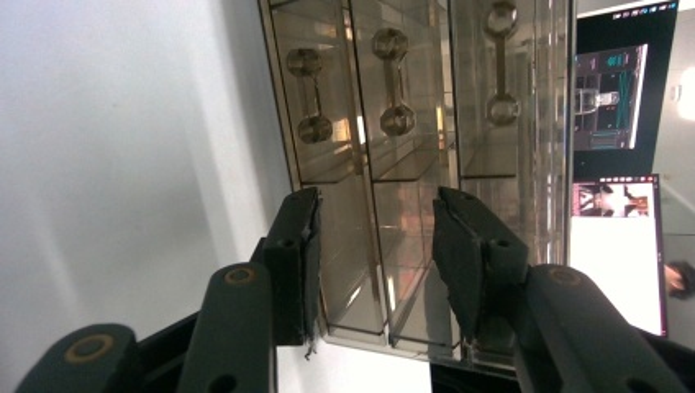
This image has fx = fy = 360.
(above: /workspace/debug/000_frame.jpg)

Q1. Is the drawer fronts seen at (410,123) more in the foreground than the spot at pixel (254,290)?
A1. no

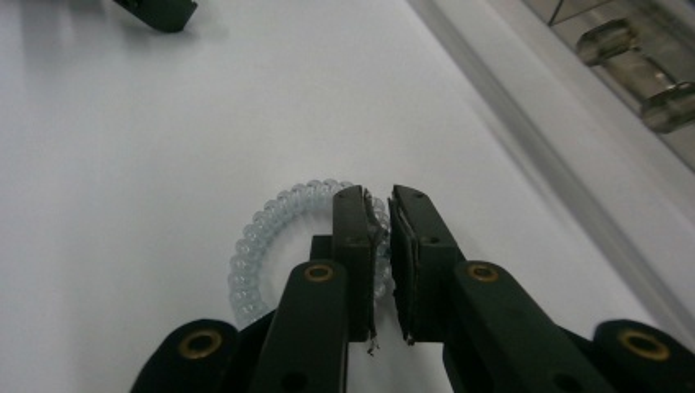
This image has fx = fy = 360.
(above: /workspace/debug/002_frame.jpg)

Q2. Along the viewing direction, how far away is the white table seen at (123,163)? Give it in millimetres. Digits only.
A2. 135

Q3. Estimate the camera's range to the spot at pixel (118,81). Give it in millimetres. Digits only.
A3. 153

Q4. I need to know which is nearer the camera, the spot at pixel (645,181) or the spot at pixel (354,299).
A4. spot at pixel (354,299)

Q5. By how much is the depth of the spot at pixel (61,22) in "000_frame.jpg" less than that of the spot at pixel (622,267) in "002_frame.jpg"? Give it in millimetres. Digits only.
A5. 33

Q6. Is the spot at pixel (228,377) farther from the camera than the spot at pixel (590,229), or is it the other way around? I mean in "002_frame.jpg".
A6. spot at pixel (590,229)

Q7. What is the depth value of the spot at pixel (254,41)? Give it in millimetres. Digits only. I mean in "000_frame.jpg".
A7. 138

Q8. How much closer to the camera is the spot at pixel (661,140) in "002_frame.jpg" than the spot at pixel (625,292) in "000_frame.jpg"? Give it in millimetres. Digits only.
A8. 1545

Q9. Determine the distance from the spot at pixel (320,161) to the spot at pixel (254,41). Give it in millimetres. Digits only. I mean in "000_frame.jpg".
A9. 53

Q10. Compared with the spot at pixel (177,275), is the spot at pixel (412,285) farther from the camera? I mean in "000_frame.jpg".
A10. yes

